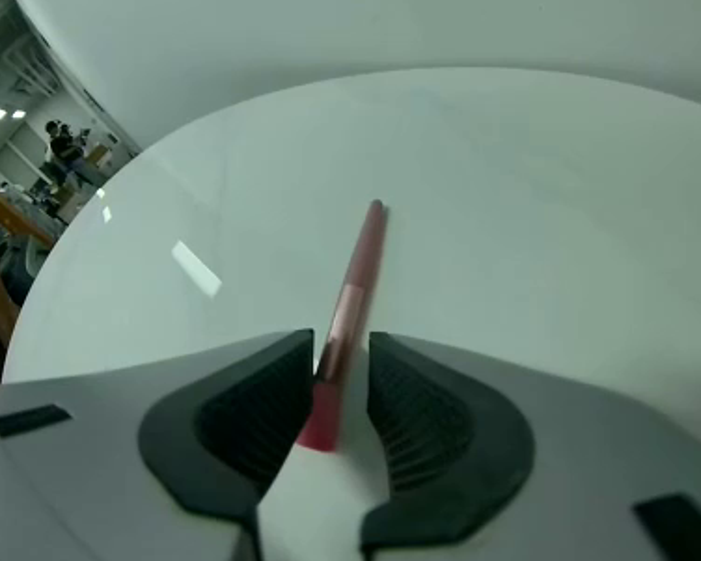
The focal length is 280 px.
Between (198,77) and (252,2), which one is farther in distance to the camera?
(198,77)

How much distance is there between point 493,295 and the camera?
112mm

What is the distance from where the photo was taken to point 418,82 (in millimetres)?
188

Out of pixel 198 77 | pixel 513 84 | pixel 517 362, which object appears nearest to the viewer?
pixel 517 362

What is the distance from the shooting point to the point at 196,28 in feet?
0.930

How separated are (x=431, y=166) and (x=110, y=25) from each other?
918mm

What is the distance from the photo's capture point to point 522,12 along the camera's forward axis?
0.112m

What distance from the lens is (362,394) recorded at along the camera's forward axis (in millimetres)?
116

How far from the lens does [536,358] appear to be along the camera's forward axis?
3.82 inches

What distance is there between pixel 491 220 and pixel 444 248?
26 millimetres

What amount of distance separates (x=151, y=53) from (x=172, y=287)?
643 millimetres

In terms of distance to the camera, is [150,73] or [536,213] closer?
[536,213]

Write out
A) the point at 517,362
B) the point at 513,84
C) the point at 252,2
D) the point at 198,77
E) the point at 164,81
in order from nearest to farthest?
the point at 517,362 → the point at 513,84 → the point at 252,2 → the point at 198,77 → the point at 164,81

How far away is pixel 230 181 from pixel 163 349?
14.6 centimetres

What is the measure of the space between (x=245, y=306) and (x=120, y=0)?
27.99 inches

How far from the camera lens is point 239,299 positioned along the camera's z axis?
0.164 metres

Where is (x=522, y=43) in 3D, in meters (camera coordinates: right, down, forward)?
(0.125, -0.155, 0.133)

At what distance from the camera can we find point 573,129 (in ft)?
0.393

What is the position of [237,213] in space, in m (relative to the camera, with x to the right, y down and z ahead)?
(-0.086, -0.048, 0.202)

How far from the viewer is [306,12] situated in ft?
0.627

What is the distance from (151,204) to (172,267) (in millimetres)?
141

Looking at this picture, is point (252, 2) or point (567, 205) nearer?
point (567, 205)

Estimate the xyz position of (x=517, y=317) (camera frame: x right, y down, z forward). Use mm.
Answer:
(64, 17, 105)
